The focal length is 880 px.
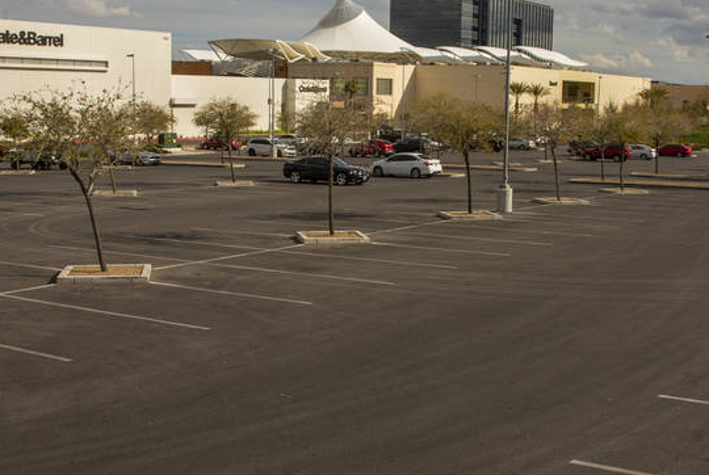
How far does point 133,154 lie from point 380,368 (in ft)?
36.1

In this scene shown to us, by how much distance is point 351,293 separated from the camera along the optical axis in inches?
708

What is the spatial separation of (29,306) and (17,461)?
8.17 m

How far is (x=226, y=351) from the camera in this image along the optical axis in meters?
13.5

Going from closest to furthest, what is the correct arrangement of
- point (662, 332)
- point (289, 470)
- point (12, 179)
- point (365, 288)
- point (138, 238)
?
point (289, 470) → point (662, 332) → point (365, 288) → point (138, 238) → point (12, 179)

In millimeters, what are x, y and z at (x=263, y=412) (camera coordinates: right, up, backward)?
(-1074, -2095, -10571)

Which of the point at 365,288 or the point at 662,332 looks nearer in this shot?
the point at 662,332

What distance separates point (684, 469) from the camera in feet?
28.2

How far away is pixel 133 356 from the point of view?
13285mm

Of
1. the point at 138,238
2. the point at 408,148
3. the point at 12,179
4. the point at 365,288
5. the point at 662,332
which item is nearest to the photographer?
the point at 662,332

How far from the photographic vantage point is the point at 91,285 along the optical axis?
18.8 m

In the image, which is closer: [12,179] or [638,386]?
[638,386]

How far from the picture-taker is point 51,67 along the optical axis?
80.5 m

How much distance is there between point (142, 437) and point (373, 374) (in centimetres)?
345

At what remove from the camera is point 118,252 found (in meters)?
23.0

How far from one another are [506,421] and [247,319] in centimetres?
667

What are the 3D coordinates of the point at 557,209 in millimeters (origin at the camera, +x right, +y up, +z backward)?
(8234, 1135, -35182)

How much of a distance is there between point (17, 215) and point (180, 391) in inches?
858

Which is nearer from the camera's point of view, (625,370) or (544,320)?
(625,370)

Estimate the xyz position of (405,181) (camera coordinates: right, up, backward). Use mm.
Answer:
(2873, 3096, -49208)

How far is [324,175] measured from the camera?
45.9 metres

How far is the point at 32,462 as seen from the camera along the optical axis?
9.13 m

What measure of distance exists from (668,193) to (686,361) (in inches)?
1310
